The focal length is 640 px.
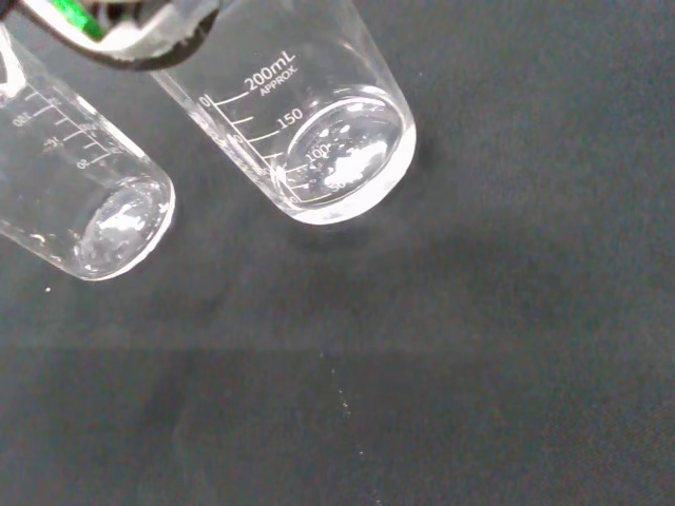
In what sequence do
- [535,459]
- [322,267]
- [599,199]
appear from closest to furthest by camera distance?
[535,459] → [599,199] → [322,267]

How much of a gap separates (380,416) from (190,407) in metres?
0.073

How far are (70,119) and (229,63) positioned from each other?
0.331 ft

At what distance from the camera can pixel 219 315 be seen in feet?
0.788

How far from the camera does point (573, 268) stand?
185 millimetres

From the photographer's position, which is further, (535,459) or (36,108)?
(36,108)

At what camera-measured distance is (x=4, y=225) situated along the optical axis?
249 mm

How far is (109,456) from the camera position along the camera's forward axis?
23.0 centimetres

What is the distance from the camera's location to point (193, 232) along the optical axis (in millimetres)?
273

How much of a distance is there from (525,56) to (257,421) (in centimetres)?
15.9

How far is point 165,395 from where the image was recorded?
23.2cm

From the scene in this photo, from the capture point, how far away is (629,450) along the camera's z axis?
0.507 feet

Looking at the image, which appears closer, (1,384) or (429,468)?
(429,468)

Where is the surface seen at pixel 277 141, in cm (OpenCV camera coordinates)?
(-2.0, -3.5, 20.1)

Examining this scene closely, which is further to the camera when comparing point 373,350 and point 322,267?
point 322,267

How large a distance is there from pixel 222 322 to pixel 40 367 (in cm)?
9.2

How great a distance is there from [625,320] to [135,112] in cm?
27.1

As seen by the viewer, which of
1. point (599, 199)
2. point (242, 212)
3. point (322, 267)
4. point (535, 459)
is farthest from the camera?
point (242, 212)

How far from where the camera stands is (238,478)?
201 millimetres

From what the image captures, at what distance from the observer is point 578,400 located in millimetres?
166

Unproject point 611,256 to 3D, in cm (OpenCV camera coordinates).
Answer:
(7.6, 0.1, 18.1)

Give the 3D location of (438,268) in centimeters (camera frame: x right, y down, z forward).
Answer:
(3.1, 0.5, 20.6)

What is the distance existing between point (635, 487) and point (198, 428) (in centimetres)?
13.4
